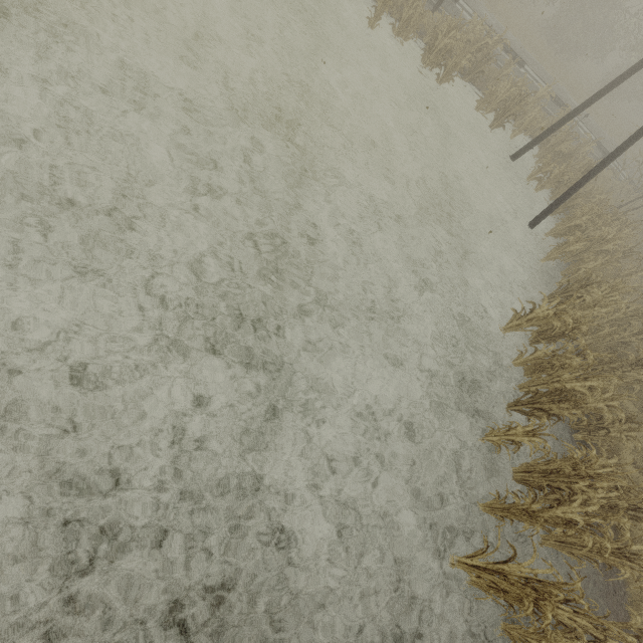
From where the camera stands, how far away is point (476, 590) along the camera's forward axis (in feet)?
17.7

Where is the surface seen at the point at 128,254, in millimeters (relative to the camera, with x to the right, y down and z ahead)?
(-2803, -968, 4660)

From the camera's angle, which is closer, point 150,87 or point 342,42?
point 150,87

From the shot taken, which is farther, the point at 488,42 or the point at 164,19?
the point at 488,42

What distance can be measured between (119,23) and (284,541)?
955 cm

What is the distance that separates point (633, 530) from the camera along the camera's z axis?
7527 mm

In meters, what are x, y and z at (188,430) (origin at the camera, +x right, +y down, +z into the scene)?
(-1.74, 1.42, 4.20)

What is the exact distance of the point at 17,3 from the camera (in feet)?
17.4

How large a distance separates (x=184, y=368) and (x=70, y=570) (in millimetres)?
2304

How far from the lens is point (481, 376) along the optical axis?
7551mm

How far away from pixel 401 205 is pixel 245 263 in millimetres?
5093

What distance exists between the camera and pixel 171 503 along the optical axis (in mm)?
3822

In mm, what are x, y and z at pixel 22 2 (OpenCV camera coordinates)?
(-4990, -5325, 5367)

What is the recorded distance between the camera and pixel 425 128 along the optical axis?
1121 cm

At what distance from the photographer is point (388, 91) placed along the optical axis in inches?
427

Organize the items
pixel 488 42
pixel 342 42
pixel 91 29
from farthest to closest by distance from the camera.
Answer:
pixel 488 42
pixel 342 42
pixel 91 29

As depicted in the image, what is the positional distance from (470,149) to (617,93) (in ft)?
109

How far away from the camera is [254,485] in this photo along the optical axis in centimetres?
434

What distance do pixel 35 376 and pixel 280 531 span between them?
3528 mm

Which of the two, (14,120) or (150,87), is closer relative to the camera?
(14,120)

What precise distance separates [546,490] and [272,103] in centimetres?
1000

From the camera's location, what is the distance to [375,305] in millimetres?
6723

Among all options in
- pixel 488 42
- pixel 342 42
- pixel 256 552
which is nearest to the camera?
pixel 256 552
